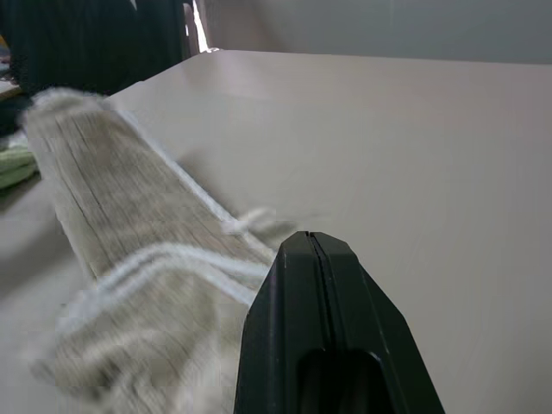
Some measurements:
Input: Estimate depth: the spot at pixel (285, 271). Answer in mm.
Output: 70 mm
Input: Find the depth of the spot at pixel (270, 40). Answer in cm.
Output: 86.8 cm
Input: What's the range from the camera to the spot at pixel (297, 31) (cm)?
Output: 83.9 cm
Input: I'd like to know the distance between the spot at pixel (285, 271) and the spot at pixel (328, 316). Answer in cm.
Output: 1.3 cm
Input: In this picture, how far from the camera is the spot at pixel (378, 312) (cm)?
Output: 6.4 cm
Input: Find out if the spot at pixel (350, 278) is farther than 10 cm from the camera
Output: no
